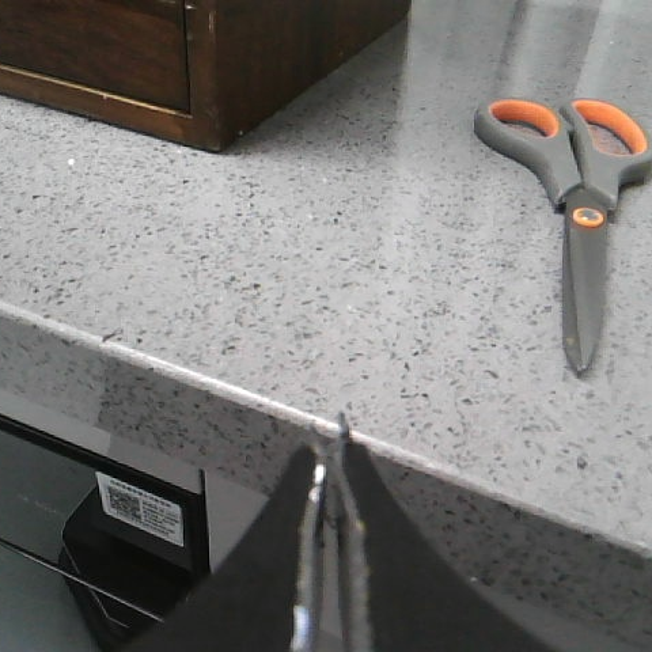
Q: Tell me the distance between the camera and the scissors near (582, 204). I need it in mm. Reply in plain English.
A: That's 269 millimeters.
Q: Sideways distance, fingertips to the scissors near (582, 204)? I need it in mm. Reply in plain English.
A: Approximately 102 millimeters right.
